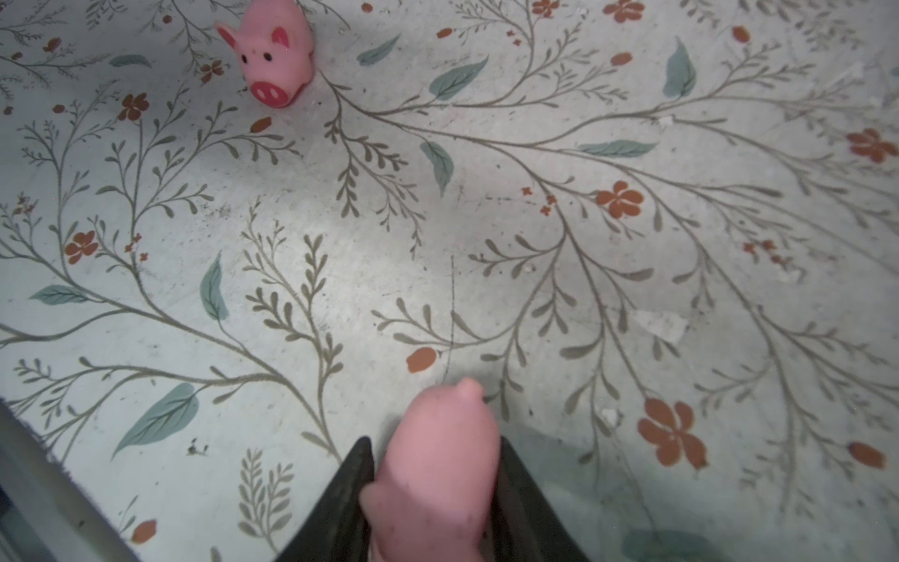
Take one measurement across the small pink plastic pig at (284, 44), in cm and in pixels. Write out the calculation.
Physical span: about 3.7 cm
Edges: (241, 68), (310, 31)
Apparent span = sqrt((310 - 241)^2 + (68 - 31)^2) = 78 px
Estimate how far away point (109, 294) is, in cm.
13.6
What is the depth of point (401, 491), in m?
0.075
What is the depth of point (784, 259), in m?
0.104
